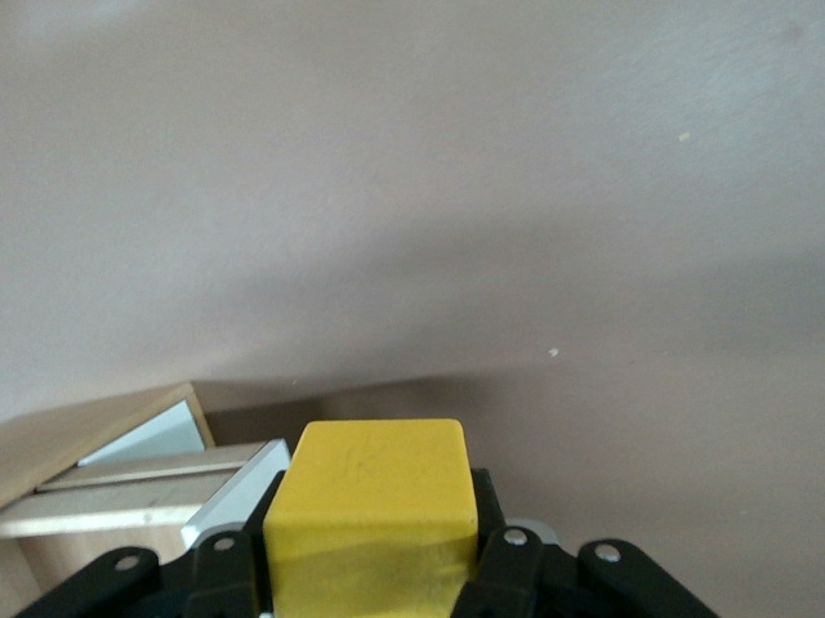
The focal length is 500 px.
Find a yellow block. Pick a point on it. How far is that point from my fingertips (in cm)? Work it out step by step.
Where the fingertips would meet: pixel (382, 492), depth: about 16.4 cm
Yellow block: pixel (370, 527), depth: about 11.0 cm
Ahead = object depth - fingertip depth = 11.0 - 16.4 = -5.4 cm
Right of the fingertips: about 0.1 cm
Down from the fingertips: about -1.2 cm
Straight-line distance = sqrt(ahead^2 + right^2 + down^2) = sqrt((-5.4)^2 + 0.1^2 + (-1.2)^2) = 5.5 cm
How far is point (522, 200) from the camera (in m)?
0.319
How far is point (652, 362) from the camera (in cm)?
32.2
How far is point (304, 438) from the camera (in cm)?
14.7
